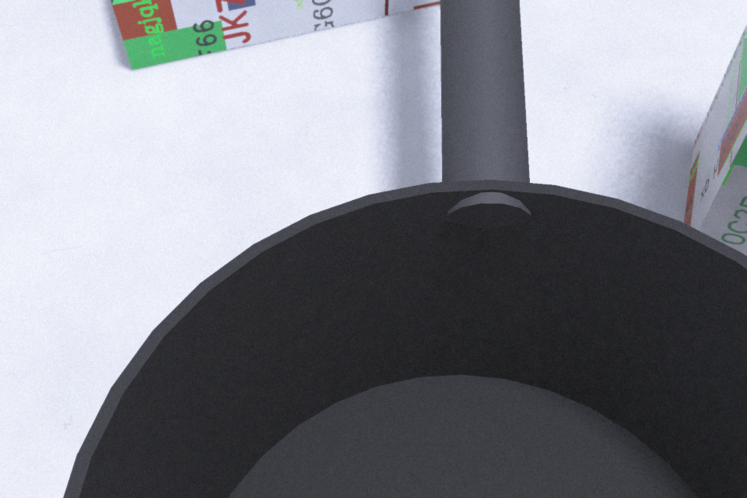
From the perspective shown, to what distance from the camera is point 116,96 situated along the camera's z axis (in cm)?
35.6

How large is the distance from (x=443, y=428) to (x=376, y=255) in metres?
0.075

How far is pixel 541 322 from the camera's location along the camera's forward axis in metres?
0.249

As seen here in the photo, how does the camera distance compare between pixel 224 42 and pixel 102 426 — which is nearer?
pixel 102 426

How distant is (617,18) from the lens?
0.382 metres

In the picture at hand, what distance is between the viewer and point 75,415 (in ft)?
0.909

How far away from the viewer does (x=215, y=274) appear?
19.3 centimetres

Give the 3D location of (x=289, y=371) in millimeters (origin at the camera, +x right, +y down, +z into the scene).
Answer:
(-23, 34, 243)

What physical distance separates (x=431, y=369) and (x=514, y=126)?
0.301 ft

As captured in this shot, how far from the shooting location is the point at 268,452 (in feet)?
0.871

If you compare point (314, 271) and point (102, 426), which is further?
point (314, 271)

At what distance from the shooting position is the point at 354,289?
22.9cm

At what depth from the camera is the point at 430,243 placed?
0.223 metres

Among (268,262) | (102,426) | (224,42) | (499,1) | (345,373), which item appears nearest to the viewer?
(102,426)

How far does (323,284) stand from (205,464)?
58mm

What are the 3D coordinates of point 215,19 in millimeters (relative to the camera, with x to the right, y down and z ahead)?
(-64, -93, 356)

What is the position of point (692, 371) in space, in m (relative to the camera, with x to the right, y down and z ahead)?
(0.083, 0.032, 0.229)

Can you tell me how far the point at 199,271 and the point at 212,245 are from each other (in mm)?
11

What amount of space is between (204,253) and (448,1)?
129mm

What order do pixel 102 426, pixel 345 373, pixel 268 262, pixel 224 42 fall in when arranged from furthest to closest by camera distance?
1. pixel 224 42
2. pixel 345 373
3. pixel 268 262
4. pixel 102 426

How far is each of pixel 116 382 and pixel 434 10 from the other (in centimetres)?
25.8

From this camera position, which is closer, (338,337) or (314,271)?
(314,271)

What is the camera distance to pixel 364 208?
8.05 inches
